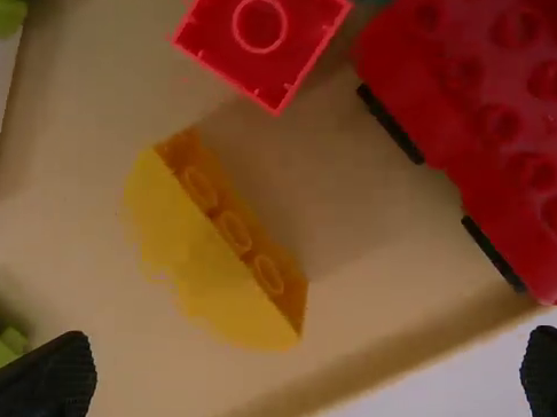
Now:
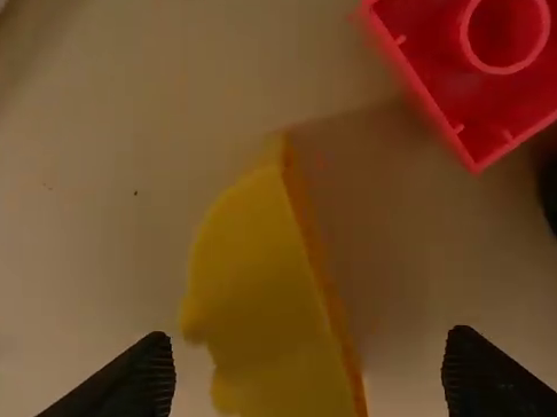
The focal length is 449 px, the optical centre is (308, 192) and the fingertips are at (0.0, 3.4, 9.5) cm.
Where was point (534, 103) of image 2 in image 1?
[301, 60]
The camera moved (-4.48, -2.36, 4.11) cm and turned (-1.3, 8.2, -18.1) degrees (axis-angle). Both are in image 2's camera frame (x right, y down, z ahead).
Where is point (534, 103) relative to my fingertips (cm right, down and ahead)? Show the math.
Match in image 1: (301, 60)
Lens distortion: small
Corrected for the turn = (301, 60) rotated by (1.3, -8.2, 18.1) degrees = (281, 42)
Disparity in x = 281 - 534 = -253 px
Pixels from centre = 281 - 308 = -27 px
Depth = (focal length * move right - pixels from centre * move ahead) / disparity = (449 * (-4.48) - (-27) * 4.11) / (-253) = (-2011.52 - (-110.97)) / (-253) = -1900.55 / (-253) = 7.5 cm
Right of the camera = (x - centre x) * depth / focal length = (534 - 308) * 7.5 / 449 = 3.8 cm
Down from the camera = (y - centre y) * depth / focal length = (103 - 192) * 7.5 / 449 = -1.5 cm
Offset = (right, down, depth) - fingertips = (3.8, -1.5, 7.5) - (0.0, 3.4, 9.5) = (3.8, -4.9, -2.0) cm
Is that point where the fingertips would close? no
